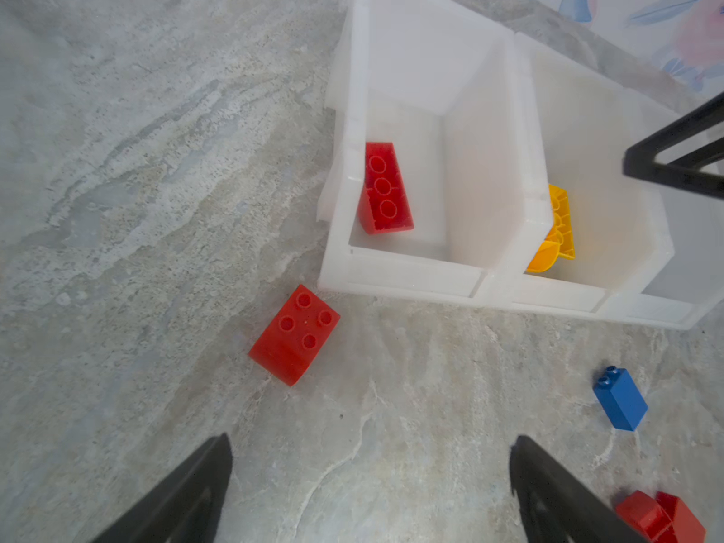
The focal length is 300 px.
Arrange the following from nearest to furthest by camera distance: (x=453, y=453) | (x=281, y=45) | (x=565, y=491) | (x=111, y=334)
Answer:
(x=565, y=491) → (x=111, y=334) → (x=453, y=453) → (x=281, y=45)

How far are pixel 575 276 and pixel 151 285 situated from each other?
32.6 centimetres

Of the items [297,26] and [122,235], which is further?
[297,26]

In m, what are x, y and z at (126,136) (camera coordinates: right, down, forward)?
(-0.144, -0.077, 0.192)

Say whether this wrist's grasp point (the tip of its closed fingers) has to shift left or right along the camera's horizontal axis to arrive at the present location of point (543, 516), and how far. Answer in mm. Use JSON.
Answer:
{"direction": "right", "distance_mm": 45}

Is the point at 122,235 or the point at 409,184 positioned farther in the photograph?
the point at 409,184

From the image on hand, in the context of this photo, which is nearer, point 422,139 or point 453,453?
point 453,453

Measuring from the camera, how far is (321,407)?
189 mm

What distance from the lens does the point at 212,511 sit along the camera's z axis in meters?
0.084

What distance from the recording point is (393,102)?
26.7 centimetres

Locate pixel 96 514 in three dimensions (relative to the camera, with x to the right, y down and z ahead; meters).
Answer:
(-0.126, 0.108, 0.145)

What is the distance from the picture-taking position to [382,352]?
211mm

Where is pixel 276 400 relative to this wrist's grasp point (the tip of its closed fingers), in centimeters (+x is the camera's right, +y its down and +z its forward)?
(-5.3, 1.9, 8.9)

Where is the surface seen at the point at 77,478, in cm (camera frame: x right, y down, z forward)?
(-13.5, 9.2, 14.6)

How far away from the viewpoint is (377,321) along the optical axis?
0.706 feet

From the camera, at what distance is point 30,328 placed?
15.5 centimetres

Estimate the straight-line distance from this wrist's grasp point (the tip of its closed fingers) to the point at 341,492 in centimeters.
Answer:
11.4

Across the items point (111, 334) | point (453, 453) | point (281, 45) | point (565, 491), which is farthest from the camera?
point (281, 45)

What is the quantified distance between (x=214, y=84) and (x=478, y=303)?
234 mm

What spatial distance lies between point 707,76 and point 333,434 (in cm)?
79.5

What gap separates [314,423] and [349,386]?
0.096 ft

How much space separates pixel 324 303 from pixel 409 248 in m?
0.086

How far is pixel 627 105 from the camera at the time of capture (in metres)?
0.252

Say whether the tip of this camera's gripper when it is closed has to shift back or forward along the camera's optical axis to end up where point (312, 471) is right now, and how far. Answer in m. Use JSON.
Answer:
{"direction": "forward", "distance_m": 0.086}

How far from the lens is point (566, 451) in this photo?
0.241 metres

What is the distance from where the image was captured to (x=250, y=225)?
203 mm
